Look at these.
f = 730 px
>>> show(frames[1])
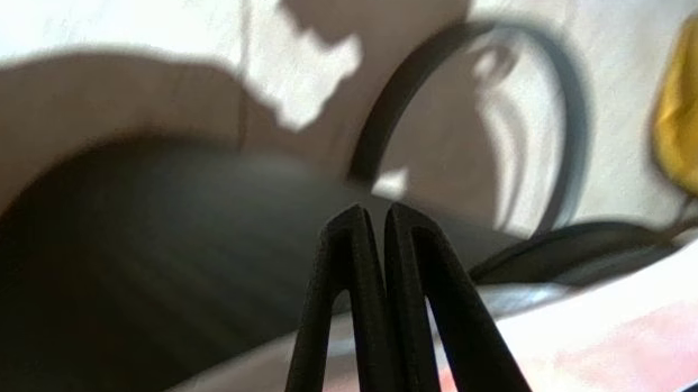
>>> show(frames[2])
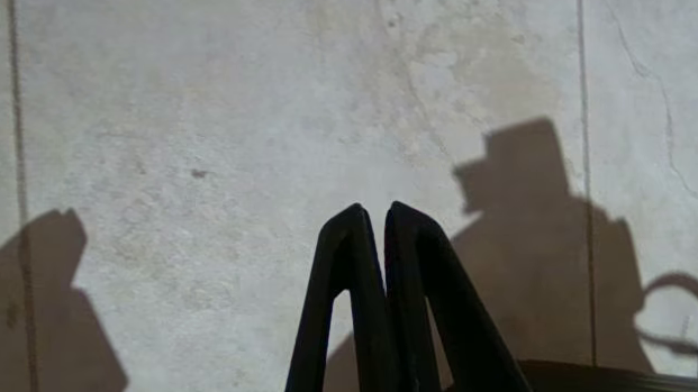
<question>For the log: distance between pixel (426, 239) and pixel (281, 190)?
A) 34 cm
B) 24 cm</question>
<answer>B</answer>
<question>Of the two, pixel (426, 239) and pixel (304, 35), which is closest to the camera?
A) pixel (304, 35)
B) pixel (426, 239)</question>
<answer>B</answer>
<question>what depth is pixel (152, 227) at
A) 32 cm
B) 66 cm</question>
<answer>A</answer>
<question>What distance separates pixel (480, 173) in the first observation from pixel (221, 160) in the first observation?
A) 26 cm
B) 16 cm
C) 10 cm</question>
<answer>A</answer>
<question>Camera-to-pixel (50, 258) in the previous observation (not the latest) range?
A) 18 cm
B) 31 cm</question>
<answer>B</answer>
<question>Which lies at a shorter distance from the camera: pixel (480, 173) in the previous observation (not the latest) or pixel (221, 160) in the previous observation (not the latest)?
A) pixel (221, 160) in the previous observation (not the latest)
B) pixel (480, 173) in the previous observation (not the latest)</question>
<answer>A</answer>
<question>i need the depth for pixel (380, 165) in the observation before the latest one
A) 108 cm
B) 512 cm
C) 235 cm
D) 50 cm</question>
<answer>D</answer>
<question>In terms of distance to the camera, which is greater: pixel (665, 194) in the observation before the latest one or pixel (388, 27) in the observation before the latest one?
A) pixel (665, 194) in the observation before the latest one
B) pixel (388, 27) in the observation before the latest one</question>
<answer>A</answer>
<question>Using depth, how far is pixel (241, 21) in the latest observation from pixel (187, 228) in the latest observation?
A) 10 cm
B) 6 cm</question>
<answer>A</answer>
